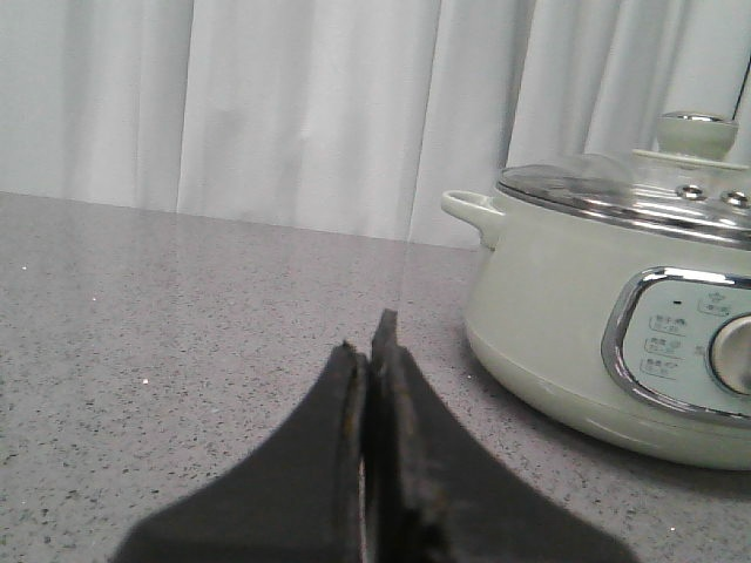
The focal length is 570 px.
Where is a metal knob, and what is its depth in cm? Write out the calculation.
Pixel: (731, 346)
Edges: (730, 321), (730, 388)
Size in the image = 388 - 321 = 67 px
True size ≈ 3.2 cm
Depth = focal length · true size / size in the image = 570 · 3.2 / 67 = 27.2 cm
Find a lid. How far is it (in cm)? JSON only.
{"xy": [687, 196], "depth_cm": 30.4}
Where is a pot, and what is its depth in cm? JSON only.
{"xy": [608, 310], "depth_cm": 30.2}
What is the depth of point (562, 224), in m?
0.32
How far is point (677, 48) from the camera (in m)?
0.74
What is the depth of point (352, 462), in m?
0.09
